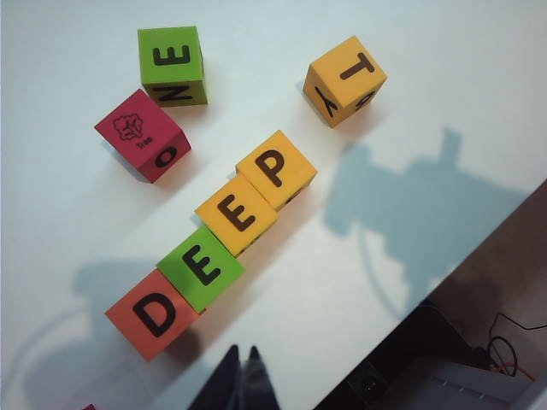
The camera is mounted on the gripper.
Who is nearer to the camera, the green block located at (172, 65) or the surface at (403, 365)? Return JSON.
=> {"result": "green block located at (172, 65)"}
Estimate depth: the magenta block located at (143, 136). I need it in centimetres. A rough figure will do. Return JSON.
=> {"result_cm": 32}
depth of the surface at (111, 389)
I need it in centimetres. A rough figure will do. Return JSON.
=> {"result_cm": 33}
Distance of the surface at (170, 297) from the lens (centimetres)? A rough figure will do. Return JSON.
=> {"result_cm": 30}
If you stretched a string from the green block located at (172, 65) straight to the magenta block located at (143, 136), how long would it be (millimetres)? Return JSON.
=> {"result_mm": 68}
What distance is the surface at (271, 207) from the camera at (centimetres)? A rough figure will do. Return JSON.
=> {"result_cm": 32}
